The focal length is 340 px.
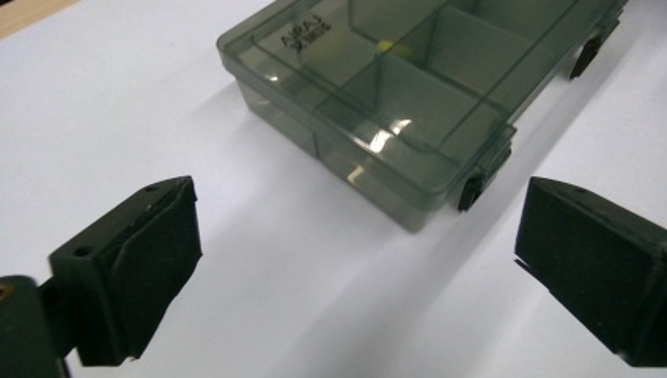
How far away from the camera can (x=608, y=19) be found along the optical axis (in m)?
0.177

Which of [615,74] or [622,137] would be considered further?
[615,74]

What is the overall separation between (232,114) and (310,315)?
12.7 cm

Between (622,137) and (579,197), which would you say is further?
(622,137)

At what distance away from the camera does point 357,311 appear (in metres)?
0.146

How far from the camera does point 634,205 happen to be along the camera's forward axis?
16.2 centimetres

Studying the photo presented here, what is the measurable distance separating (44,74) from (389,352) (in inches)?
11.15

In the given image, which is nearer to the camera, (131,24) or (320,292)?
(320,292)

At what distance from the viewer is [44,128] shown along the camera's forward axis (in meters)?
0.210

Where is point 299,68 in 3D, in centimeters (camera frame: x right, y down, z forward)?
(-1.5, -5.7, 16.1)

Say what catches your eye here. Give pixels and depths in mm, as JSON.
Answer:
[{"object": "small dark latch", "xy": [471, 189], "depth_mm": 148}]

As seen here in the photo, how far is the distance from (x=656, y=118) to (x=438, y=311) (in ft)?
0.550

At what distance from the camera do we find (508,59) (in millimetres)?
168

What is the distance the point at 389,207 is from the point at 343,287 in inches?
1.66

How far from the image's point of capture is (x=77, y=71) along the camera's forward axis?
9.23 inches

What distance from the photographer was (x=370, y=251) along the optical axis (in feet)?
0.521

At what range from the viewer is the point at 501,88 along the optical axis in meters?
0.145

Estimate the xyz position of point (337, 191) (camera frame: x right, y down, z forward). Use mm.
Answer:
(3, 2, 176)
